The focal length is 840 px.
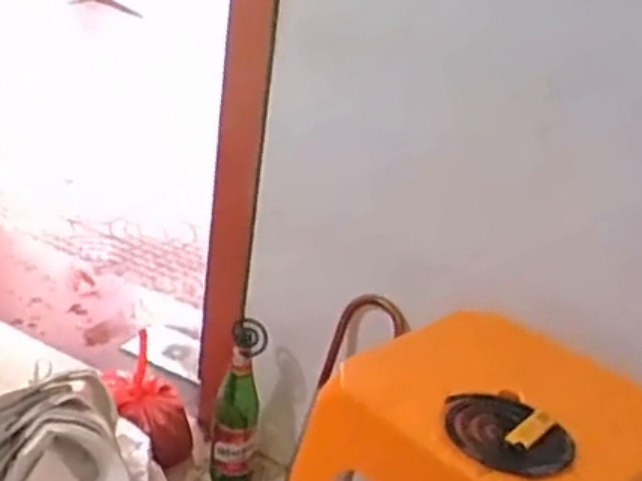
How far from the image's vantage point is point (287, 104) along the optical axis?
1215mm

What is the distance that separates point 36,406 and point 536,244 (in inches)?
29.34

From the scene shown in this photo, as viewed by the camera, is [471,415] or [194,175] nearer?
[471,415]

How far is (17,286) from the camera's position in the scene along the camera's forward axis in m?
2.000

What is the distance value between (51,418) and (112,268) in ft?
3.652

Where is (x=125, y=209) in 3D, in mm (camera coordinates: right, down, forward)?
(-630, -99, 2635)

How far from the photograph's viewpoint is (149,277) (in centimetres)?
213.3

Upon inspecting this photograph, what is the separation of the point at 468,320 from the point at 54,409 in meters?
0.576

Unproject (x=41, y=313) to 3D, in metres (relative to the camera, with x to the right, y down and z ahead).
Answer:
(-0.638, 0.166, 1.838)

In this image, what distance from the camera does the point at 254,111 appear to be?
124.8 centimetres

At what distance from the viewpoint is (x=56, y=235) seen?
223.2 cm

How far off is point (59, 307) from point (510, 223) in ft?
3.620

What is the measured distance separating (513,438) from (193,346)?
101.4 centimetres

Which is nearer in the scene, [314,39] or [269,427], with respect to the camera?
[314,39]

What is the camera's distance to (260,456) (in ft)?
4.656

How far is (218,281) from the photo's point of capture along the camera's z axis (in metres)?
1.467

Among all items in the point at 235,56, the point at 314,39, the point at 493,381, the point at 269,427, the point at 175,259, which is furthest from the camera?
the point at 175,259

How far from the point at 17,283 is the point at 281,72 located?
3.708 feet

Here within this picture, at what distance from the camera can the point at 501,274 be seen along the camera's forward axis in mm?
1359

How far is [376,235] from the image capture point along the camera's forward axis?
1.280 metres

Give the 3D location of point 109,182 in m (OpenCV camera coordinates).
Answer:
(-0.717, -0.195, 2.765)

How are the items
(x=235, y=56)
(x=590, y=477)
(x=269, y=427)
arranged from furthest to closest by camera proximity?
1. (x=269, y=427)
2. (x=235, y=56)
3. (x=590, y=477)

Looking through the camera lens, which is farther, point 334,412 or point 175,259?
point 175,259
